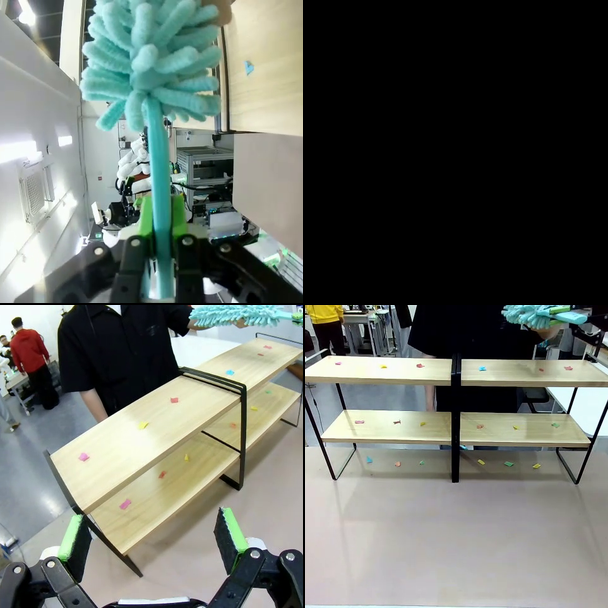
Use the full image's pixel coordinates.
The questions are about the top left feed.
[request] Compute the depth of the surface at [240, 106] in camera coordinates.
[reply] 0.31 m
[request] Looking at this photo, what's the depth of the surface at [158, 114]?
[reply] 0.11 m
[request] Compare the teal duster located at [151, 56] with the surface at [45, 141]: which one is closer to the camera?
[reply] the teal duster located at [151, 56]
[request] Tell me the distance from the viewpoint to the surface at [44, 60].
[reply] 3.21 m
